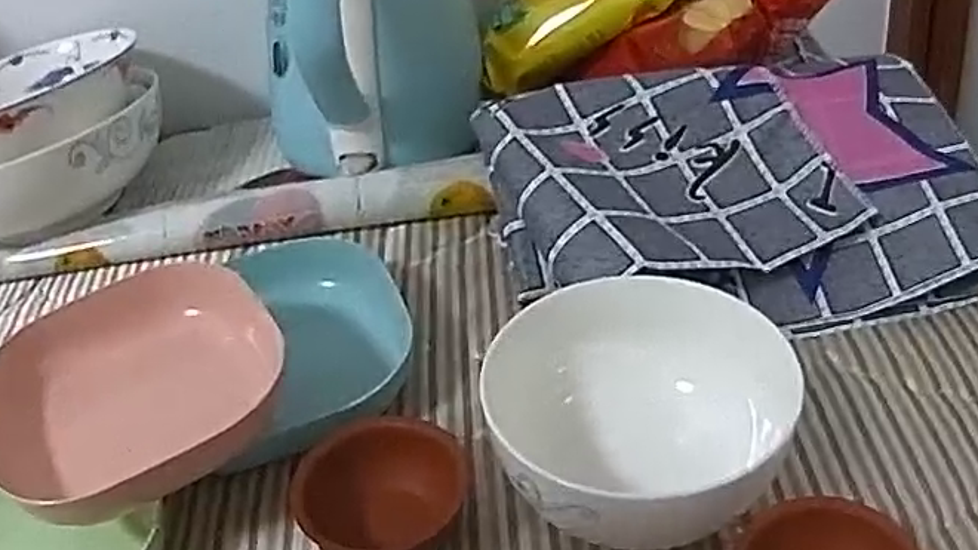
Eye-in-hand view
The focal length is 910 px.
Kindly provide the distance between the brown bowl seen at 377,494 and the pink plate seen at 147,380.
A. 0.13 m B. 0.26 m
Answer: A. 0.13 m
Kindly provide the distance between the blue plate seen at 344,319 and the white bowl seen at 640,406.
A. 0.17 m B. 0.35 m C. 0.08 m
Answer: A. 0.17 m
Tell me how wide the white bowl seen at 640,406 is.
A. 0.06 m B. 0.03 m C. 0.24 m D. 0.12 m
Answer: D. 0.12 m
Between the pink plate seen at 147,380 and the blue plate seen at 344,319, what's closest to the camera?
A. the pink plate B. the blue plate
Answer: A. the pink plate
